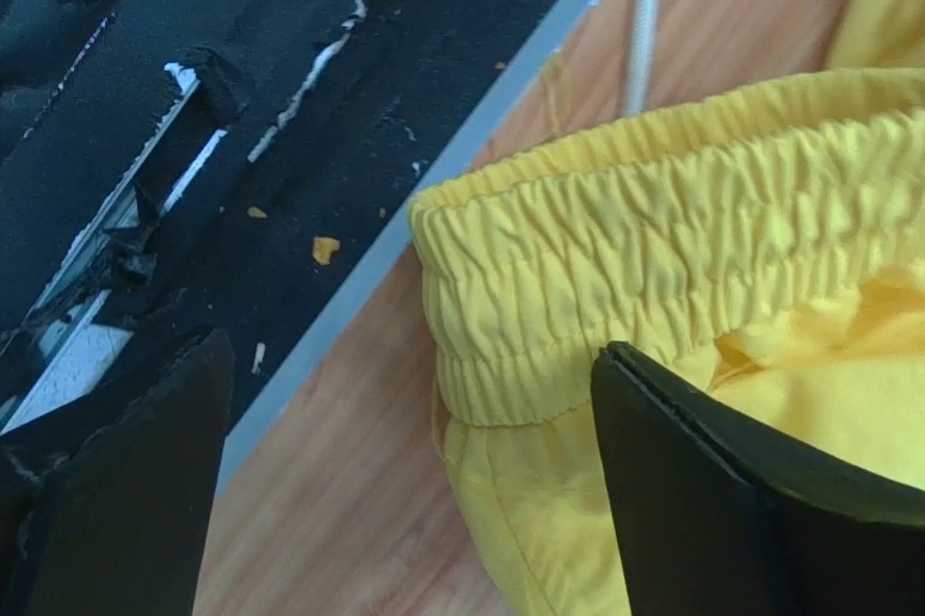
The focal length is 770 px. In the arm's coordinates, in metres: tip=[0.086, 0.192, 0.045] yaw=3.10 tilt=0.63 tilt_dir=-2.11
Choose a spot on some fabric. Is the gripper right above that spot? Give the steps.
Fabric: at (879, 235)
Spot straight below the gripper: (362, 296)
Error right in the image: about 0.089 m
Error up in the image: about 0.022 m
Image right, in the arm's axes = (cos(yaw), sin(yaw)) = (cos(3.10), sin(3.10)) = (-0.999, 0.042)
Image up, in the arm's axes = (-sin(yaw), cos(yaw)) = (-0.042, -0.999)
Move = error right * image right + error up * image up = 0.089 * (-0.999, 0.042) + 0.022 * (-0.042, -0.999) = (-0.090, -0.018) m
Target = tip + move = (0.086, 0.192) + (-0.090, -0.018) = (-0.004, 0.174) m
Distance to move = sqrt((-0.090)^2 + (-0.018)^2) = 0.092 m
Lined up (within 0.02 m)? 0.092 >= 0.02, so no
